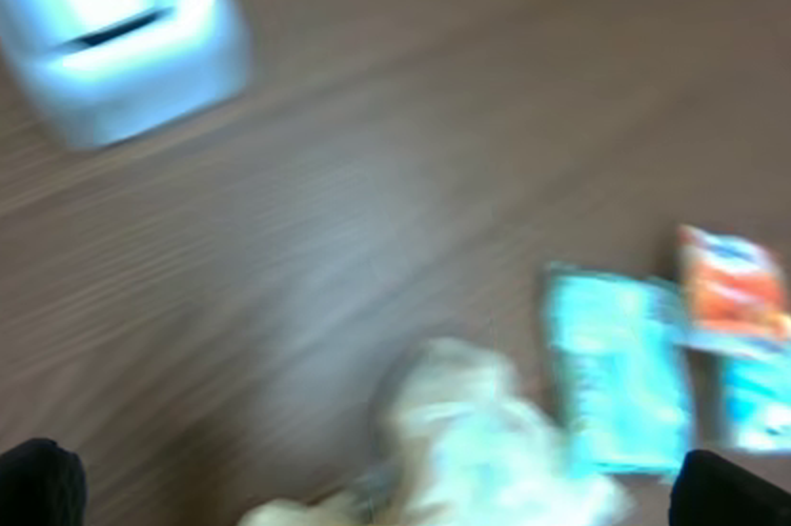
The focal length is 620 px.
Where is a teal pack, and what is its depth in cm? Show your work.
Pixel: (616, 315)
Edge pixels: (611, 275), (629, 471)
Size in pixels = sqrt((629 - 611)^2 + (471 - 275)^2) = 197 px
True size: about 10.8 cm
Distance = focal length * true size / size in pixels = 620 * 10.8 / 197 = 34.0 cm
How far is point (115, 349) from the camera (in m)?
0.335
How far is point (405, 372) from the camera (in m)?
0.355
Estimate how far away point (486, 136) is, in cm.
38.6
